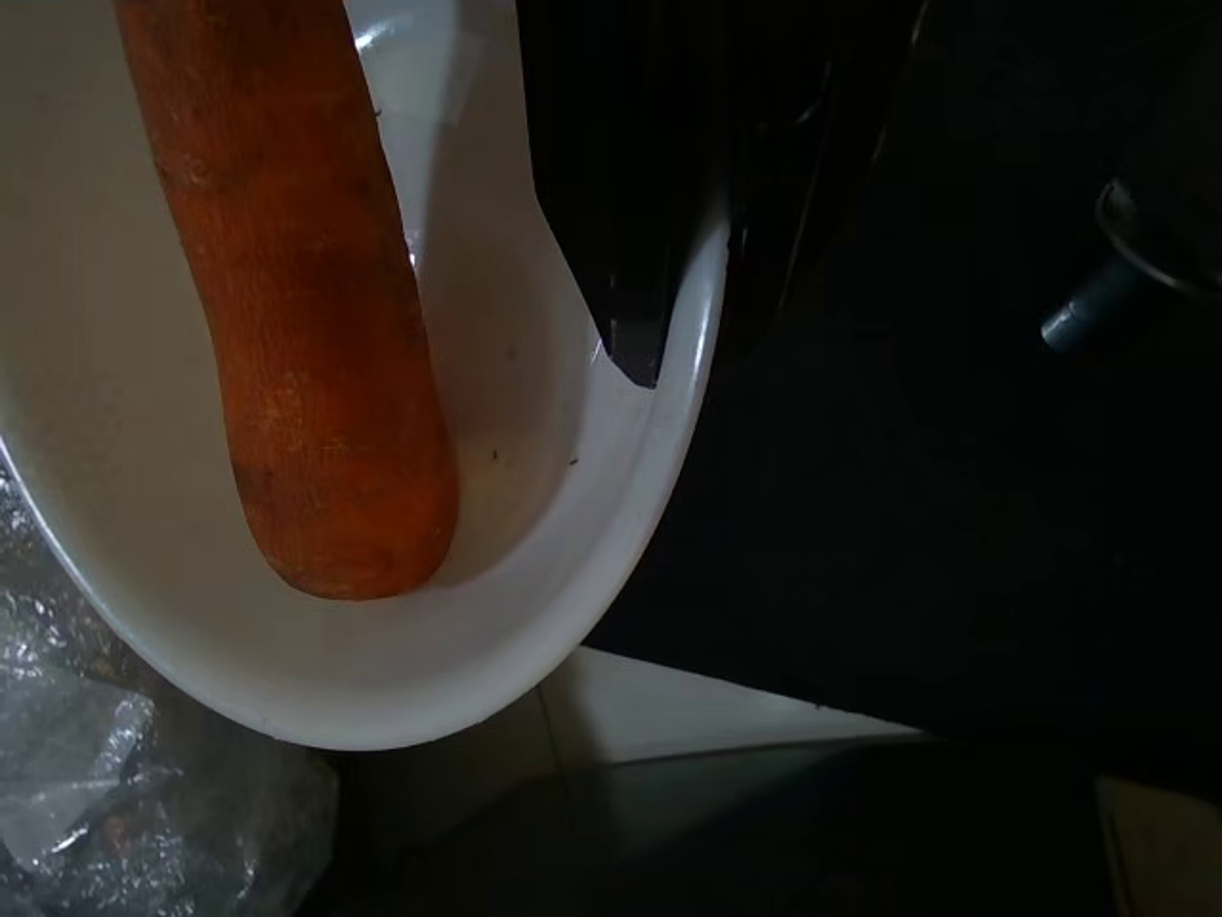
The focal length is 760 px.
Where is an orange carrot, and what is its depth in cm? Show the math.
Pixel: (308, 308)
Edge pixels: (204, 311), (410, 257)
Span in pixels = √((410 − 204)² + (311 − 257)²) = 213 px
Actual span ≈ 3.1 cm
Distance from the camera = focal length × actual span / span in pixels = 760 × 3.1 / 213 = 11.1 cm
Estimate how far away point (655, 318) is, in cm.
7.6
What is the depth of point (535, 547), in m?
0.125
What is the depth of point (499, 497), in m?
0.135
